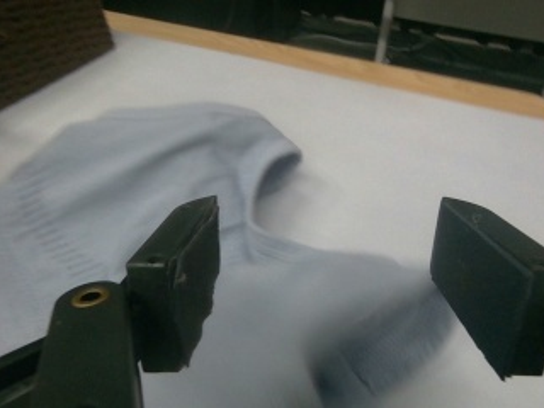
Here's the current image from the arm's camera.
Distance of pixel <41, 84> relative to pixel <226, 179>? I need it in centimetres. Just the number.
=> 31.3
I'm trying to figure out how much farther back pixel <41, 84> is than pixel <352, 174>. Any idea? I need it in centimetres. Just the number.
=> 11.0
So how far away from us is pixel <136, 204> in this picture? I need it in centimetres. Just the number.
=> 25.4
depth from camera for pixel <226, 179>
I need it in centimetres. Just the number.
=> 26.4
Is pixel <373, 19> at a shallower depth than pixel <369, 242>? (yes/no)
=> No
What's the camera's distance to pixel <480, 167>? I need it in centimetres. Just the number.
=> 32.6
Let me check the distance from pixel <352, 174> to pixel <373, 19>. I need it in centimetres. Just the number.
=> 210.0
